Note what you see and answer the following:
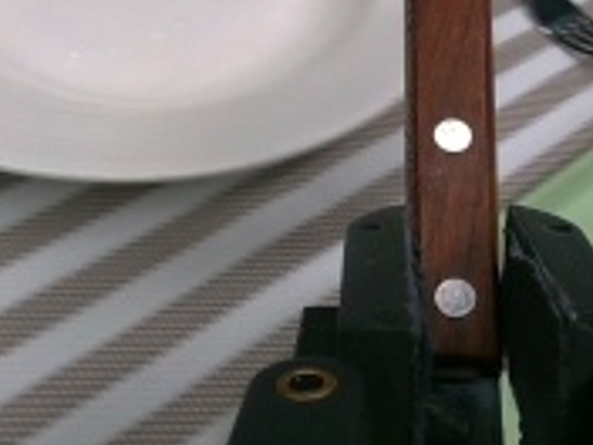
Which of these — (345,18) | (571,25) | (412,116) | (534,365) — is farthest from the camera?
(571,25)

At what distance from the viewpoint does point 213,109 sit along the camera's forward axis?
20.6cm

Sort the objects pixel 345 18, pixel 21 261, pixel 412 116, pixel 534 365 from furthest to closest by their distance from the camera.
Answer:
1. pixel 345 18
2. pixel 21 261
3. pixel 412 116
4. pixel 534 365

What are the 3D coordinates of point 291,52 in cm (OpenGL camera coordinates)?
(-0.1, 5.6, -24.2)

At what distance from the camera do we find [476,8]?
110mm

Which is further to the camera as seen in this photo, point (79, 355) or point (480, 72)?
point (79, 355)

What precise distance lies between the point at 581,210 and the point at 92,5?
0.569 ft

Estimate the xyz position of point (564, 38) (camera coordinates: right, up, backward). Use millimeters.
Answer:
(104, 71, -272)

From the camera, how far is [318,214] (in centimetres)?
21.9

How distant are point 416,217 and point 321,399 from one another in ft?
0.12

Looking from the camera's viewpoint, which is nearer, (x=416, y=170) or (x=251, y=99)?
(x=416, y=170)

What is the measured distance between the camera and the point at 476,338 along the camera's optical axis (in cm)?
9.1

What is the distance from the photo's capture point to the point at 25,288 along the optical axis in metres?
0.20

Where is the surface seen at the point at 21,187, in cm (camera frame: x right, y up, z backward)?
(-7.6, 1.0, -21.9)

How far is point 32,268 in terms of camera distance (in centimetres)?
20.5

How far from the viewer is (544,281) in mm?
83

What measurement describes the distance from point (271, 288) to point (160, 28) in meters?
0.10

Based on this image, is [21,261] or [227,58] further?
[227,58]

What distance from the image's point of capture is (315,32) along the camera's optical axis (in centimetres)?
24.5

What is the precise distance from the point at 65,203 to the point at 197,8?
3.27 inches

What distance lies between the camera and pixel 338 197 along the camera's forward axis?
0.22 metres

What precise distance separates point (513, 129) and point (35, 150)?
150 mm
